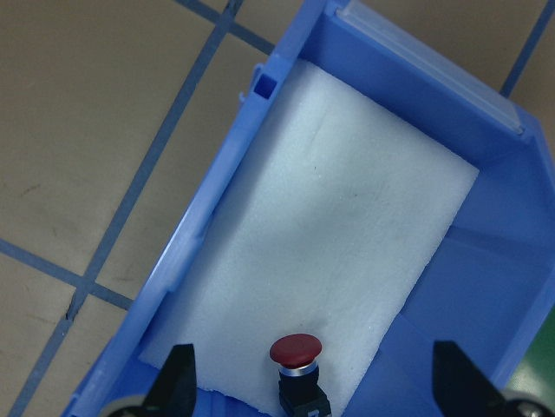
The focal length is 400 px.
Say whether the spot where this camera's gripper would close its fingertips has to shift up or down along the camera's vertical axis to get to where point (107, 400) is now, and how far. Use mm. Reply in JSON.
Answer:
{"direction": "down", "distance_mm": 37}

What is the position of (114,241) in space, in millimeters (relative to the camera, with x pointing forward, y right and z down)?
(321, -132, 25)

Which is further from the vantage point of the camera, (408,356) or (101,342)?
(101,342)

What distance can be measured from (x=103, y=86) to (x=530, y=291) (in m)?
0.322

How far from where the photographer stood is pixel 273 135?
11.81 inches

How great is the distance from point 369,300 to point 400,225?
0.065 metres

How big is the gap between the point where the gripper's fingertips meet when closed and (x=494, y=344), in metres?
0.134

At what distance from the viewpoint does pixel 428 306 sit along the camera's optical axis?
0.302 metres

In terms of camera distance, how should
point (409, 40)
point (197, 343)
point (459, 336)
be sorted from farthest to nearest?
point (197, 343) → point (409, 40) → point (459, 336)

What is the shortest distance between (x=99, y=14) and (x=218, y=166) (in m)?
0.202

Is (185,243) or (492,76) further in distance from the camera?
(492,76)

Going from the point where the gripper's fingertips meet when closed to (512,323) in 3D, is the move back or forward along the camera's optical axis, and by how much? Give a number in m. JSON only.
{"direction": "forward", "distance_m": 0.068}

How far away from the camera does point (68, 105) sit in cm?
30.7

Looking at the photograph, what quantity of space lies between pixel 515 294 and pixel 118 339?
221 millimetres

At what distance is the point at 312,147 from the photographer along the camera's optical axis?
12.00 inches

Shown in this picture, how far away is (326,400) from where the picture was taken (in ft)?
0.958

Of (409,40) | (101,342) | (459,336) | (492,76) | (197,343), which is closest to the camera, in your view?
(459,336)

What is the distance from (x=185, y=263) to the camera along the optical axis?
19.3cm

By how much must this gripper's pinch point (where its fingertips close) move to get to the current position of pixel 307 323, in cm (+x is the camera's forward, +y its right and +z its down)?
(15.8, 0.9, 3.2)

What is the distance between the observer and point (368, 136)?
0.311 metres

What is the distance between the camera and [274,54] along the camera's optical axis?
19.1cm

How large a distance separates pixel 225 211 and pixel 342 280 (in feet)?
0.348

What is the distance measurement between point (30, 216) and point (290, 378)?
0.761ft

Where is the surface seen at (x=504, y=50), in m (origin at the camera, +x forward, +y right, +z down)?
(0.352, 0.197, -0.140)

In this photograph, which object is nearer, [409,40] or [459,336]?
[459,336]

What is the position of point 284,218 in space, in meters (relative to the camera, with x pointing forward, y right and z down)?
(0.306, 0.004, 0.006)

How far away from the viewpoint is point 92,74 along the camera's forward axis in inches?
12.10
